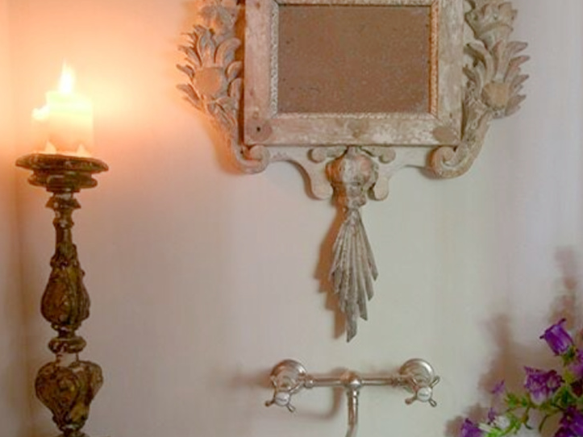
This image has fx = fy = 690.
Is the lit candle at pixel (64, 118) nearer the camera than the spot at (178, 56) is?
Answer: Yes
Depth to the spot at (196, 391), please. In inches, please. Roughly is fine. Just the number.
Answer: 39
Estimate how far from the lens the ornate candlestick is. In inches, please. Roughly is fine. Just the number.
Answer: 35
Please report the distance between the lens and the spot at (510, 23). In inches, please. Roughly is fine. Just the number.
Answer: 38
